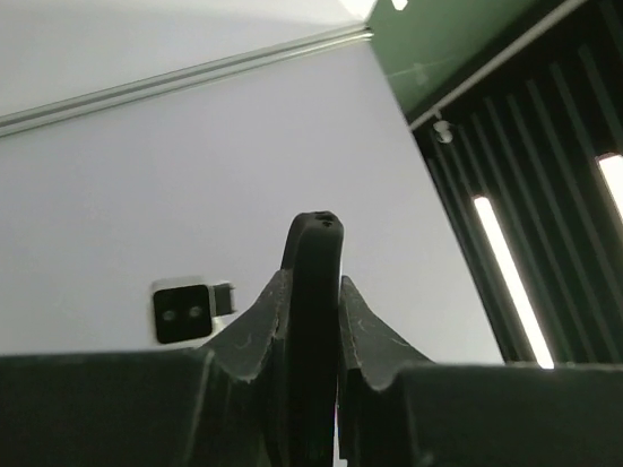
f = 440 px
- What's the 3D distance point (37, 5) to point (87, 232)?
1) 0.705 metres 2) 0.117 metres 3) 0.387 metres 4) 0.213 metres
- 3
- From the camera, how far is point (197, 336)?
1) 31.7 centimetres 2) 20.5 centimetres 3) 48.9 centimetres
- 1
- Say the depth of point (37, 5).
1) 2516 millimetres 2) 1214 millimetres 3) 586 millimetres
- 3
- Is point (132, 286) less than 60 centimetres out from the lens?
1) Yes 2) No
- 2
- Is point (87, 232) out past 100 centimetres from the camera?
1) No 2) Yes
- 1
